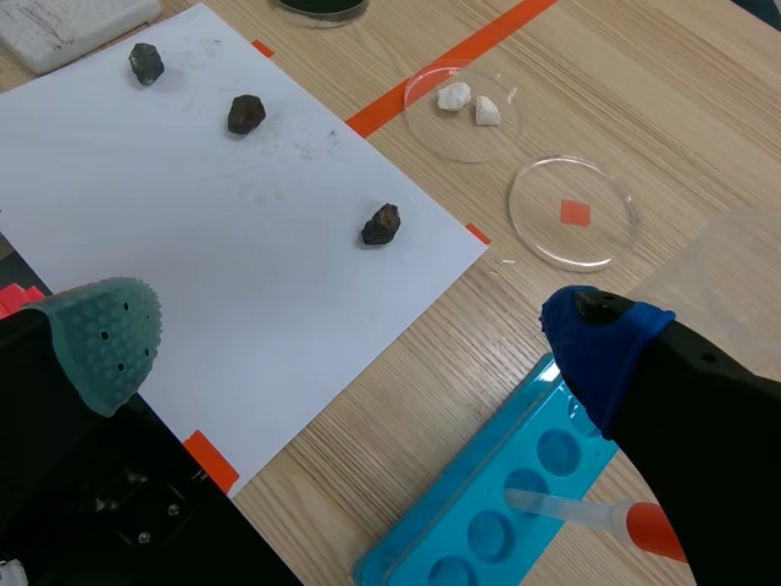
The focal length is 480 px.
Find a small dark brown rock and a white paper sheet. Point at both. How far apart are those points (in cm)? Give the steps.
Small dark brown rock: at (248, 112), depth ≈ 31.6 cm
White paper sheet: at (128, 182), depth ≈ 30.1 cm
Gap across the image ≈ 8.7 cm
Depth gap = 31.6 - 30.1 = 1.5 cm
Distance = √(gap across the image² + depth gap²) = √(8.7² + 1.5²) = 8.8 cm
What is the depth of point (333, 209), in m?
0.313
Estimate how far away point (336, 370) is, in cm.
27.3
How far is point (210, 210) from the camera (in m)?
0.301
